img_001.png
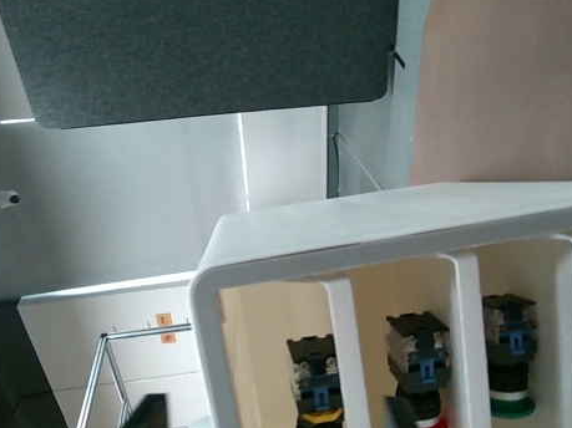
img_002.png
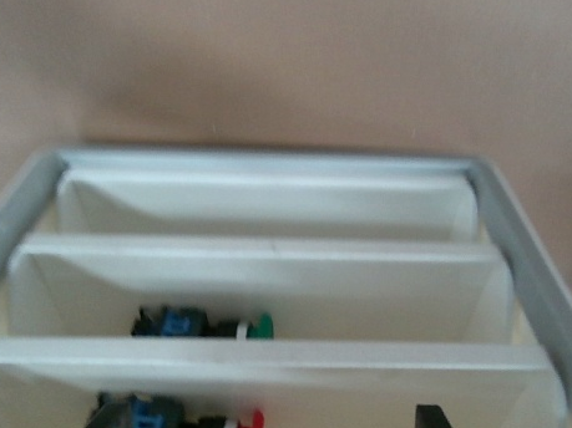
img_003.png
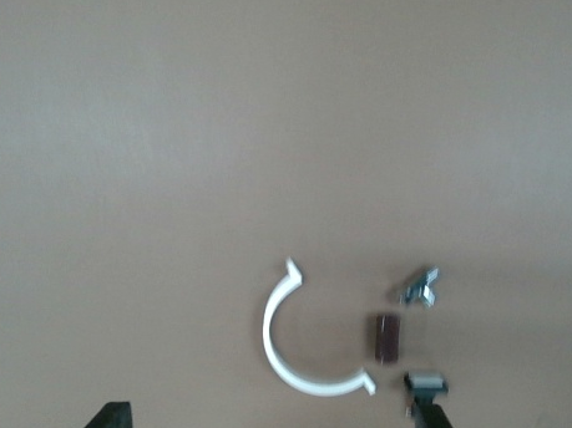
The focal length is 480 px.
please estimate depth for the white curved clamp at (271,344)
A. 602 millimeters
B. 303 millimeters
A
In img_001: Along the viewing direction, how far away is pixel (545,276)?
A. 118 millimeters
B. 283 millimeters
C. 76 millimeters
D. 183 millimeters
B
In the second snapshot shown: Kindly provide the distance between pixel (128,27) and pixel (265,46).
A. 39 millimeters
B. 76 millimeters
B
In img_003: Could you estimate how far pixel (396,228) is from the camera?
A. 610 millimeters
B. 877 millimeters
A
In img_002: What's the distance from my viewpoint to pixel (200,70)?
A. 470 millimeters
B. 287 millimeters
B
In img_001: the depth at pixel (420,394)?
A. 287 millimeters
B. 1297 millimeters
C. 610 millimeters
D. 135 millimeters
A
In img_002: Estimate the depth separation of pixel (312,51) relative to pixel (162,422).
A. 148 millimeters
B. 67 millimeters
B
